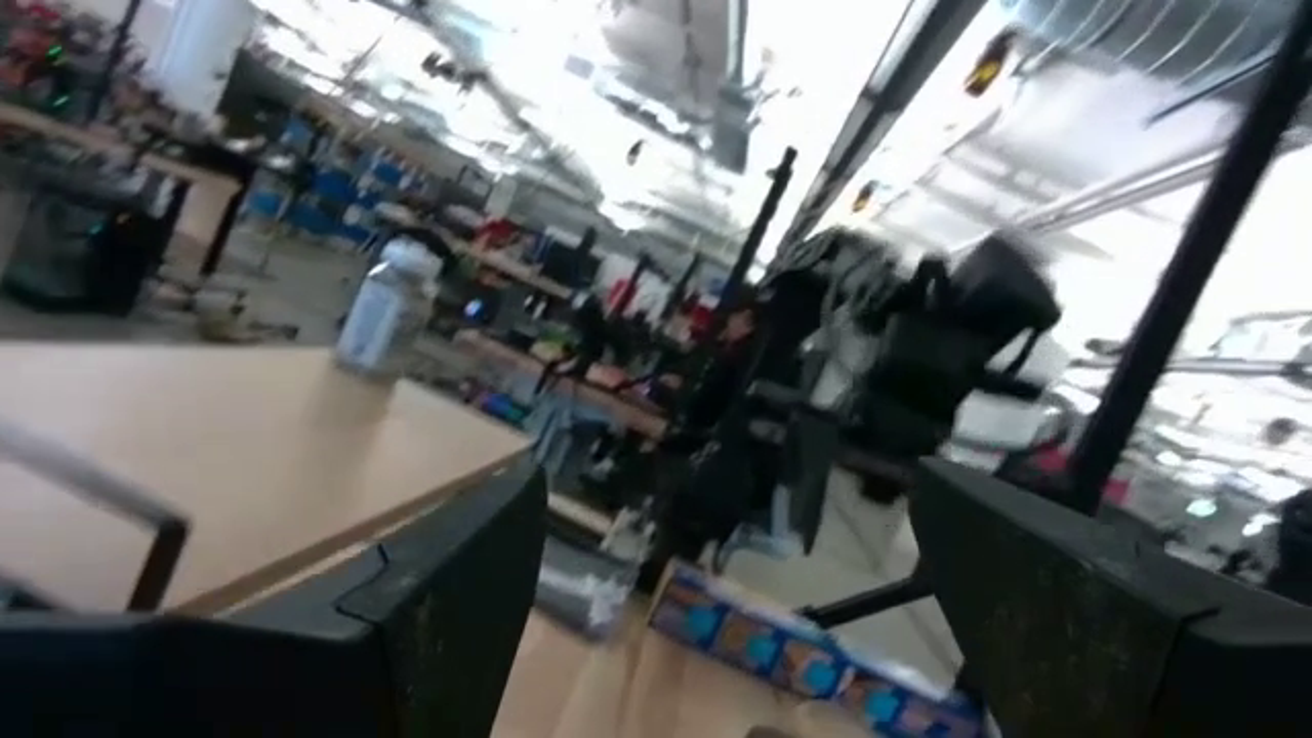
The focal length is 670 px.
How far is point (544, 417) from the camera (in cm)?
246.3
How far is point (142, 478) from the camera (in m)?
0.257
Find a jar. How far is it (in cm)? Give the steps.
Location: (390, 316)
Endpoints: (362, 372), (421, 244)
Size in the image = √((421 − 362)² + (372 − 244)²) = 141 px
Real size ≈ 11.2 cm
Depth = focal length × real size / size in the image = 670 × 11.2 / 141 = 53.2 cm
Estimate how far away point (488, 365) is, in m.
2.475
